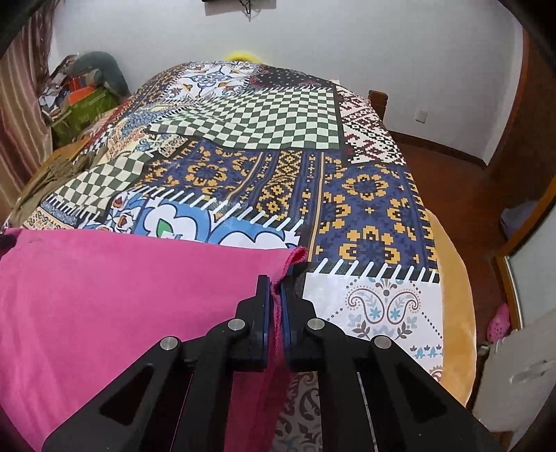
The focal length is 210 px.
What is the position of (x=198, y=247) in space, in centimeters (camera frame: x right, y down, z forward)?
(-4.8, 1.1, 13.6)

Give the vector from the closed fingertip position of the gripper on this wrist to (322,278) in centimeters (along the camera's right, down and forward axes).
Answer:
(3.1, -0.6, 0.1)

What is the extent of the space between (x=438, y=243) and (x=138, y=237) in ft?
0.77

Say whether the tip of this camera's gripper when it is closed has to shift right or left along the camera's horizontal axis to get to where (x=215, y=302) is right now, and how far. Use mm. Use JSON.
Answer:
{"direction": "left", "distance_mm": 33}

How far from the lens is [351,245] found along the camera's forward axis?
0.14m

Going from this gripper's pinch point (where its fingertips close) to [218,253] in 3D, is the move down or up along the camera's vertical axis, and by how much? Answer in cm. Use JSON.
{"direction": "up", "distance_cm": 2.2}

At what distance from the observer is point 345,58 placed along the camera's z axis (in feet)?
3.01

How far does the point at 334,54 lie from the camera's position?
906 millimetres

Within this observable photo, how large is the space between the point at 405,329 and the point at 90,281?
0.21 meters

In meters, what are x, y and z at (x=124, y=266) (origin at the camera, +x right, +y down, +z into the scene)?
(-0.102, 0.025, 0.122)

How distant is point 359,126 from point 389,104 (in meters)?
1.29

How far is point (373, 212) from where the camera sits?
153mm

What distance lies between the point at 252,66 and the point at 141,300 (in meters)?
0.59

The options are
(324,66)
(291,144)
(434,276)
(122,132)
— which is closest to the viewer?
(434,276)

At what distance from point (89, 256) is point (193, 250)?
9.2cm

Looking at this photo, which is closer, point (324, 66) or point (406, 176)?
point (406, 176)

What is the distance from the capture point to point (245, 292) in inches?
4.62

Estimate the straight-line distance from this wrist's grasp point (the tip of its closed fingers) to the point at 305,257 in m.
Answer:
0.03

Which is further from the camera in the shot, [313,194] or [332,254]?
[313,194]

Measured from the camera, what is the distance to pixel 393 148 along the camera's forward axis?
8.55 inches

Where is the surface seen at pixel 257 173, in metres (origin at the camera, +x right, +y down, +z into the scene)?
(-0.015, -0.060, 0.219)

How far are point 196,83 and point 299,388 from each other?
585 mm

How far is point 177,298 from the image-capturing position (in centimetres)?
11.3

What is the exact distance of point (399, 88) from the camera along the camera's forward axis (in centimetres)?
98.7

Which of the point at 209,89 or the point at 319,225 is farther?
the point at 209,89

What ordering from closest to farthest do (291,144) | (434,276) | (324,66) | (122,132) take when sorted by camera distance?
(434,276) < (291,144) < (122,132) < (324,66)

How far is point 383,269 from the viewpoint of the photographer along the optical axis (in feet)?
0.41
